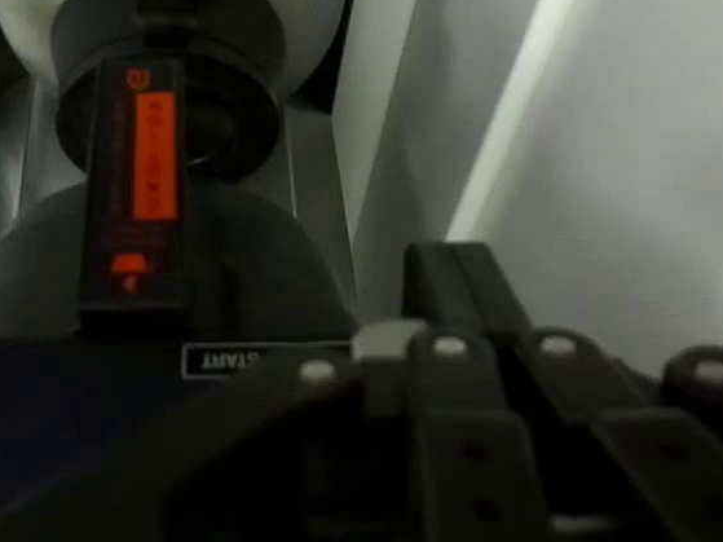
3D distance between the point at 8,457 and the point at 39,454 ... 0.6 centimeters
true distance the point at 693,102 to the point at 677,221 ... 4.2 centimeters
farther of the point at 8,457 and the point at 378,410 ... The point at 8,457
